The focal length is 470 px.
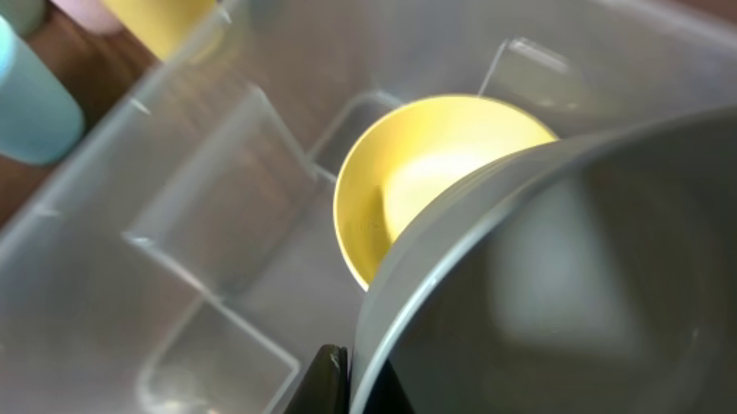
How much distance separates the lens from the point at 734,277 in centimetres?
12.5

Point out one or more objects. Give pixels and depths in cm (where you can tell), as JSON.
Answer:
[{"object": "yellow bowl", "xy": [423, 201]}, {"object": "big bowl", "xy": [582, 301], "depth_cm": 12.9}]

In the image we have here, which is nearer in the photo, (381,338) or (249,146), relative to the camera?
(381,338)

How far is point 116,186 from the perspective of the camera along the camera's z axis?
0.575 feet

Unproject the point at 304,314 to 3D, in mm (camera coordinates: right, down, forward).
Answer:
(-38, 63, 273)

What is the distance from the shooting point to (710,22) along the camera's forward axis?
323 millimetres

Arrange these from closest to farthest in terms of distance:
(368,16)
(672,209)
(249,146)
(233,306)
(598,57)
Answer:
1. (672,209)
2. (598,57)
3. (249,146)
4. (368,16)
5. (233,306)

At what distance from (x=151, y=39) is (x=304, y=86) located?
0.126 metres

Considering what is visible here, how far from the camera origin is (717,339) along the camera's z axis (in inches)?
5.12

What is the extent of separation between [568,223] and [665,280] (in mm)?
34

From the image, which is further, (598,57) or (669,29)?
(598,57)

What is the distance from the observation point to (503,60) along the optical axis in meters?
0.221

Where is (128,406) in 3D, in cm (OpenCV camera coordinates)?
(-13.9, 11.5, 26.2)

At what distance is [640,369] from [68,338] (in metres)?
0.214

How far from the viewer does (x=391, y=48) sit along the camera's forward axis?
0.269m

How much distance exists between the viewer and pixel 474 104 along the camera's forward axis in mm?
249

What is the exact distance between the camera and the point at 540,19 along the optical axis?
0.628ft

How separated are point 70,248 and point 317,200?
0.496 ft
